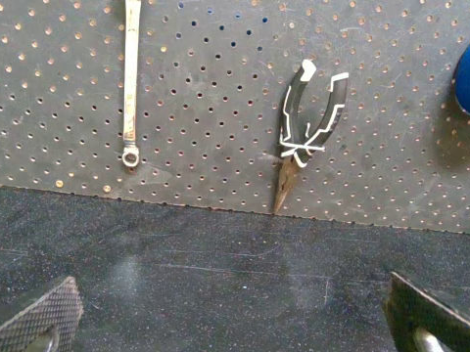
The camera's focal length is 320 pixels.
Distance from the jaw tips to the long silver wrench at (130, 78) along the approach axis? Answer: Roughly 0.239 meters.
Is the long silver wrench at (130, 78) left or right of the robot hand? Answer: Left.
